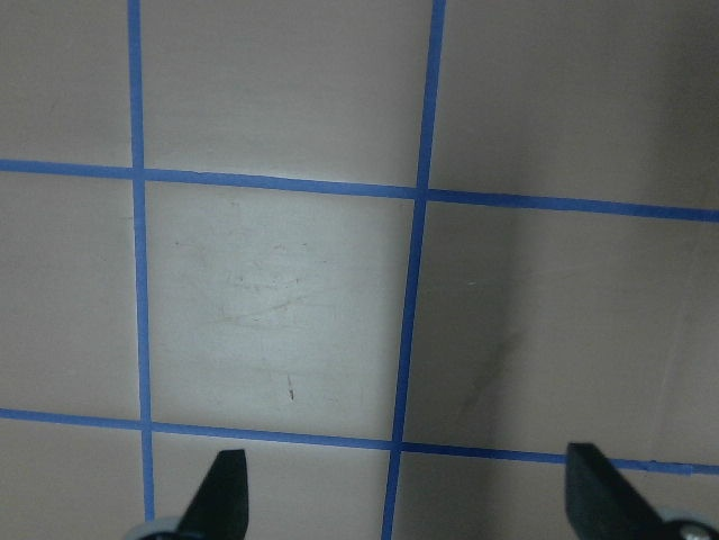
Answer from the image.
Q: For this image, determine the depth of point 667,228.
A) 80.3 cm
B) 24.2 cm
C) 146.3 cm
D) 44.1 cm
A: D
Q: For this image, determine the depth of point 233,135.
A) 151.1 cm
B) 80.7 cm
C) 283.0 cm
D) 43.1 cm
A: D
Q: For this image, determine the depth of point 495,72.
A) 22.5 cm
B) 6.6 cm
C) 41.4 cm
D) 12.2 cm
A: C
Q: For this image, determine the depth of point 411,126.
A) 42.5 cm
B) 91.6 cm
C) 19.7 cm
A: A
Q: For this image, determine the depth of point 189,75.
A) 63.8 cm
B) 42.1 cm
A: B
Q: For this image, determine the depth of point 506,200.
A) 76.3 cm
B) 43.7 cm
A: B
